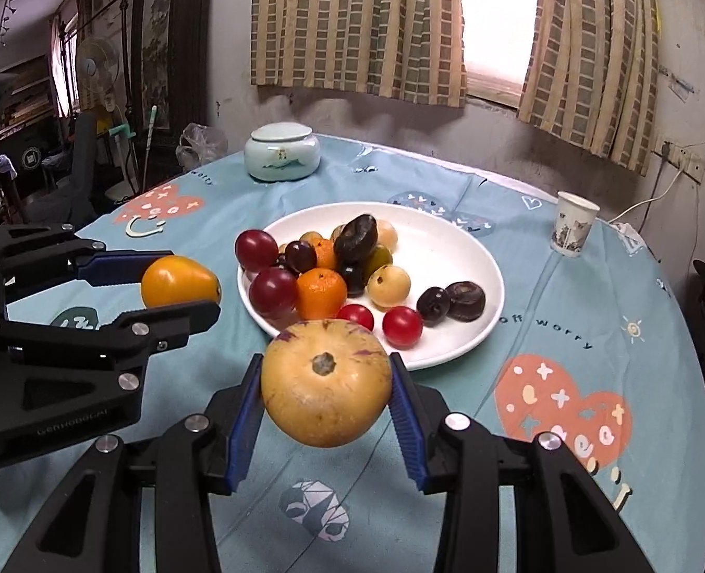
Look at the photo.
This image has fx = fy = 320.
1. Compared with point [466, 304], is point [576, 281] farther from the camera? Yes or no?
Yes.
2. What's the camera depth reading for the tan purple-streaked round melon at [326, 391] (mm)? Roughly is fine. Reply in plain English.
Seen from the camera, the tan purple-streaked round melon at [326, 391] lies at a depth of 93 millimetres.
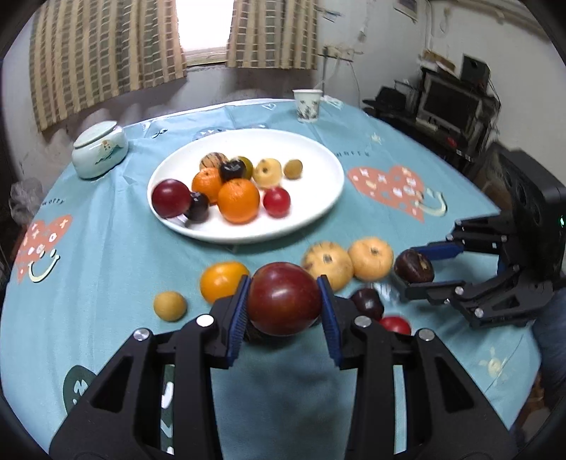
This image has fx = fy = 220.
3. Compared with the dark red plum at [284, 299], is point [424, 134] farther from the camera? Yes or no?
Yes.
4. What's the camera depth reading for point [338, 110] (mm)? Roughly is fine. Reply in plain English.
Seen from the camera, point [338, 110] lies at a depth of 593 millimetres.
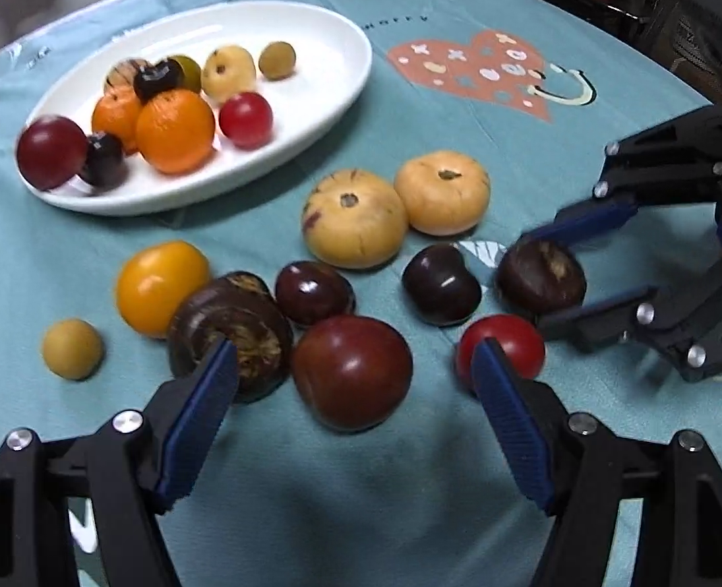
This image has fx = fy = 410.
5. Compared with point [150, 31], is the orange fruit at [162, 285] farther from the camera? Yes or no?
No.
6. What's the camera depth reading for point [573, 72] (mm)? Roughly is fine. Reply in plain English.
Seen from the camera, point [573, 72] lies at a depth of 293 millimetres.
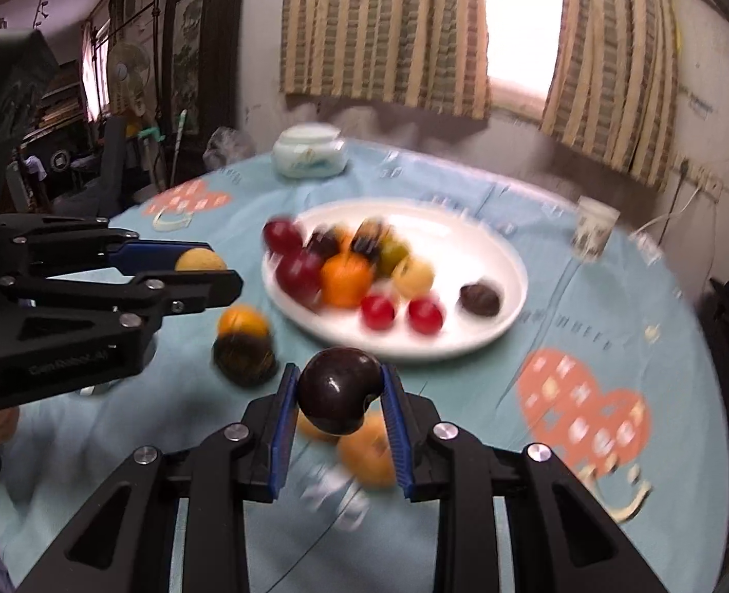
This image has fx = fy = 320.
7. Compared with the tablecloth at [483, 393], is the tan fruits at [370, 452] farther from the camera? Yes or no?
No.
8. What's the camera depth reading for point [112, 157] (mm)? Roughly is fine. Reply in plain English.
Seen from the camera, point [112, 157] lies at a depth of 1377 millimetres.
